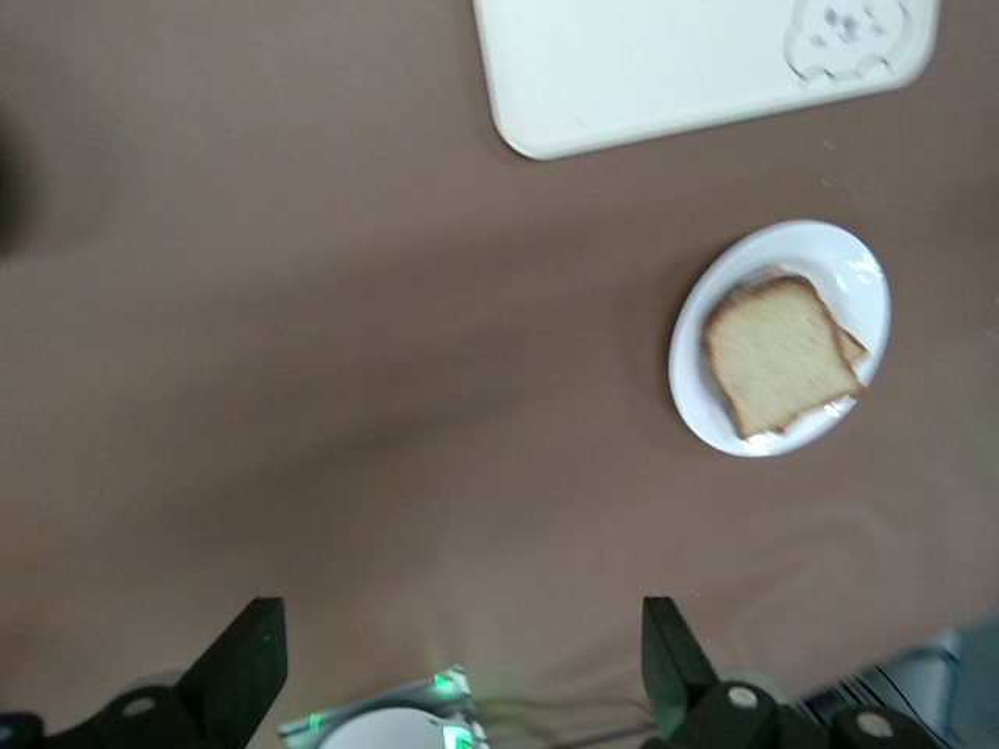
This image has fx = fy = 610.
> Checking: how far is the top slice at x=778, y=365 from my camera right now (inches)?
20.6 in
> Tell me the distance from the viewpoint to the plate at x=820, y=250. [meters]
0.522 m
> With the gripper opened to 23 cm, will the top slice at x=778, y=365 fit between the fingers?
yes
